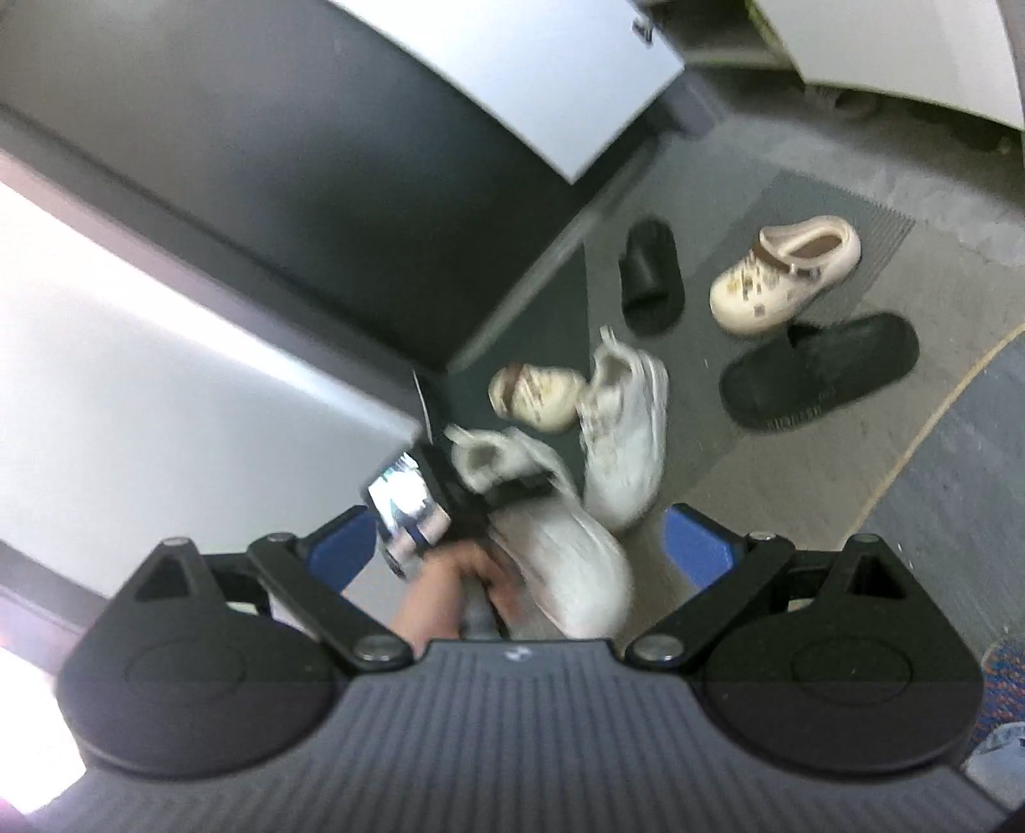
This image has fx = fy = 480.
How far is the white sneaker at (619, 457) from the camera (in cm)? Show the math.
Actual size: about 28.0 cm
Edge pixels: (617, 534), (624, 343)
Apparent size = sqrt((624 - 617)^2 + (534 - 343)^2) = 191 px
Depth = focal length * actual size / apparent size = 480 * 28.0 / 191 = 70.4 cm
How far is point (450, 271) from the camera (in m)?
1.163
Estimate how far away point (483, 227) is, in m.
1.117
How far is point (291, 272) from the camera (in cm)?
104.3
